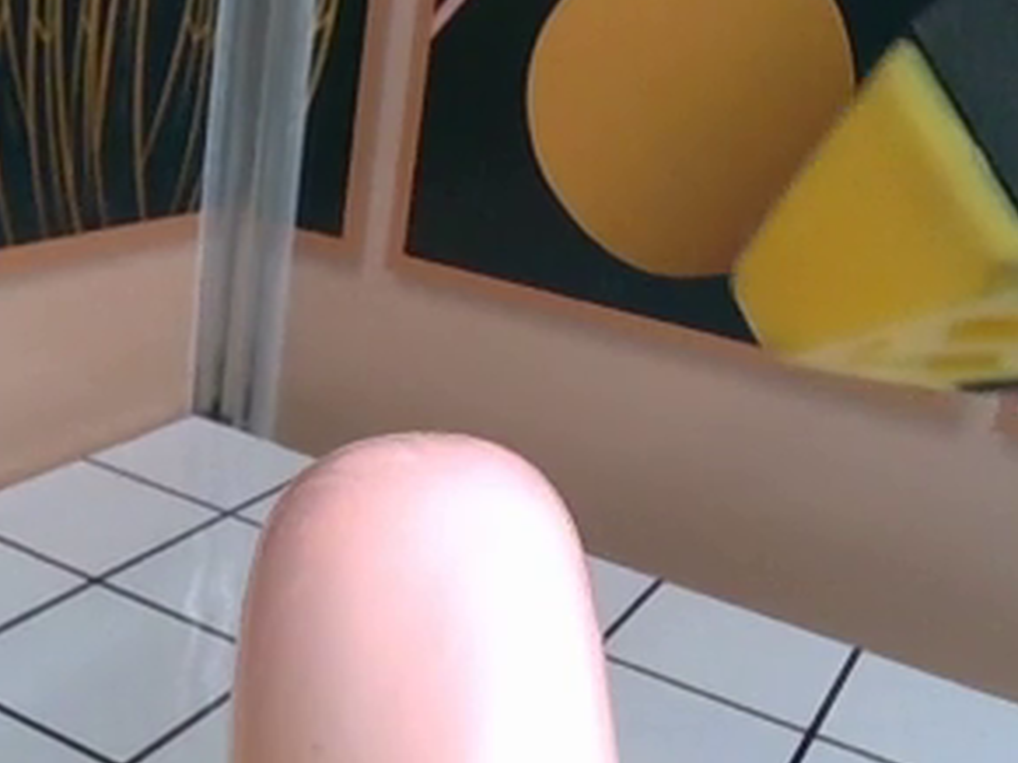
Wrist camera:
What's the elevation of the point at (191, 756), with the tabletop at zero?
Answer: About 0.0 cm.
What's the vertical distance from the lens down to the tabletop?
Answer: About 30.1 cm.
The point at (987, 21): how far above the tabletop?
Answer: About 29.8 cm.
